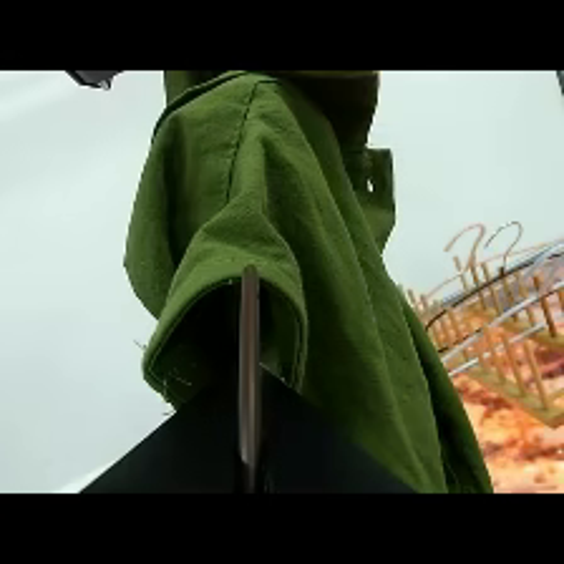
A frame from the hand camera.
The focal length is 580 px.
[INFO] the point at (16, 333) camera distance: 903 mm
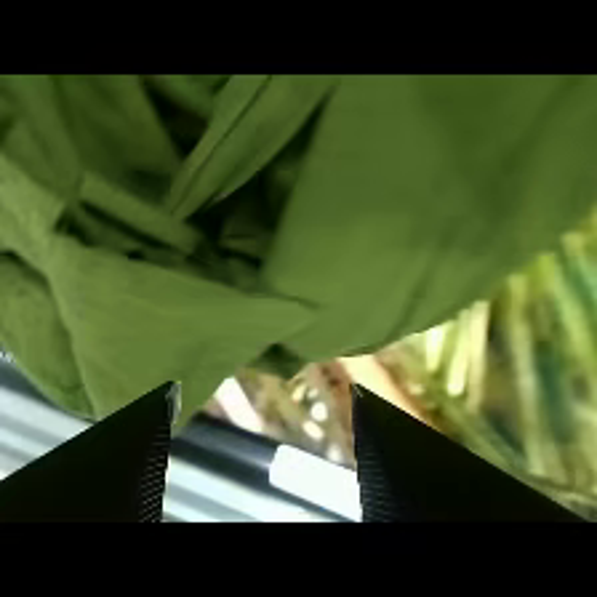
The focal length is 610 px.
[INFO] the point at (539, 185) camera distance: 196 mm
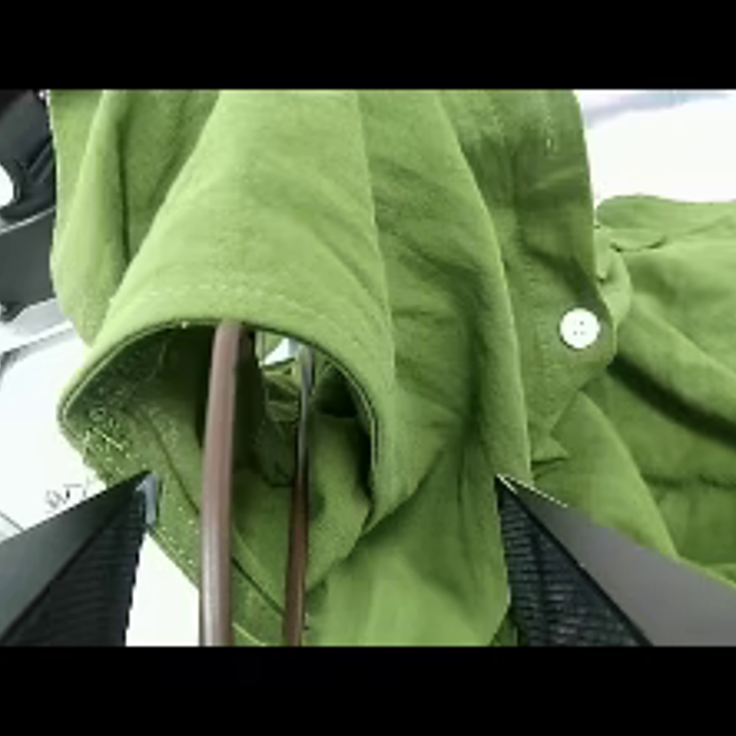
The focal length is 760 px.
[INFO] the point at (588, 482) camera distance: 331 mm
